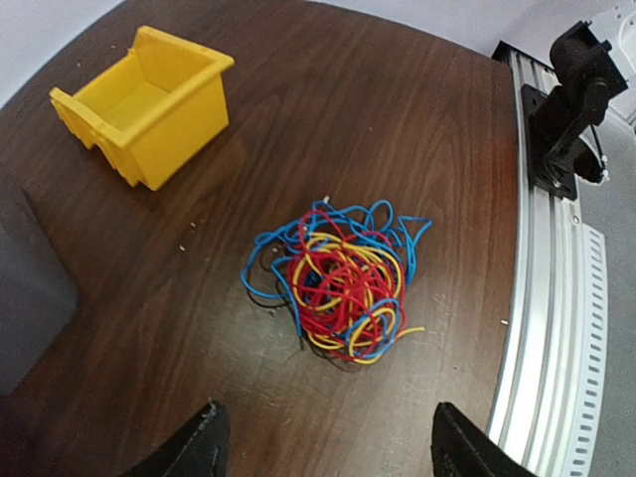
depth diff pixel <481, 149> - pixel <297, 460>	13.3 cm
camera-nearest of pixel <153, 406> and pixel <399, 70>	pixel <153, 406>
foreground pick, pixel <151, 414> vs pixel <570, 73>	pixel <151, 414>
